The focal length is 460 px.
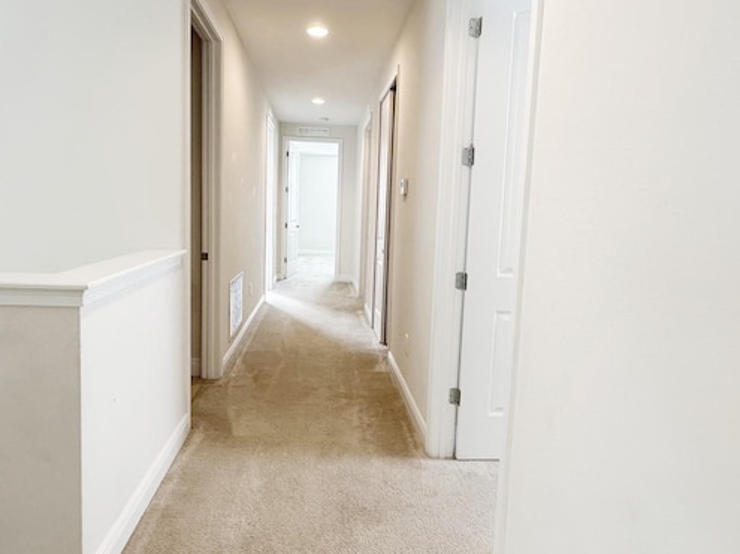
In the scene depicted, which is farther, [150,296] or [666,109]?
[150,296]

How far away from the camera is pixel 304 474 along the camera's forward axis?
2119 millimetres

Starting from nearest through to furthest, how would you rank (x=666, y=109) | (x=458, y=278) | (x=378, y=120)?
(x=666, y=109) → (x=458, y=278) → (x=378, y=120)

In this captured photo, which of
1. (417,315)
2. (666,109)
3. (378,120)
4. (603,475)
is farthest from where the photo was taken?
(378,120)

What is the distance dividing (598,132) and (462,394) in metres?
1.55

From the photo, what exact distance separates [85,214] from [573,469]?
2147mm

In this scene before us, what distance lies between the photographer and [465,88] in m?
2.00

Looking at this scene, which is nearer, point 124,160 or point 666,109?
point 666,109

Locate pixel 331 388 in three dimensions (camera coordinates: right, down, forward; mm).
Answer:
(-266, 749, 3113)

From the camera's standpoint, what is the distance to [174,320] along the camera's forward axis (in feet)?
6.99

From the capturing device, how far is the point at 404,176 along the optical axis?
3.05 m

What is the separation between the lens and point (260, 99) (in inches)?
187

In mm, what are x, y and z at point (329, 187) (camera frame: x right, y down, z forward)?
(-988, -2185, 10939)

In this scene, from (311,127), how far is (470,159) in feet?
18.2

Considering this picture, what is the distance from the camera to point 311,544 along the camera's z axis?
1.68m

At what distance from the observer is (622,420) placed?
2.88ft

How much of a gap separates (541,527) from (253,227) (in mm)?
3842

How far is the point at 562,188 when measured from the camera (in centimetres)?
108

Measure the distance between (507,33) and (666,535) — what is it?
1946 millimetres

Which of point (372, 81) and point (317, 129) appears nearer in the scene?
point (372, 81)

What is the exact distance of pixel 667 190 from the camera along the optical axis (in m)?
0.75

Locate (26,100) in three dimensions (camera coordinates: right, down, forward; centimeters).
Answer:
(-154, -79, 197)

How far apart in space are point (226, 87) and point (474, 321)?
2.24 metres
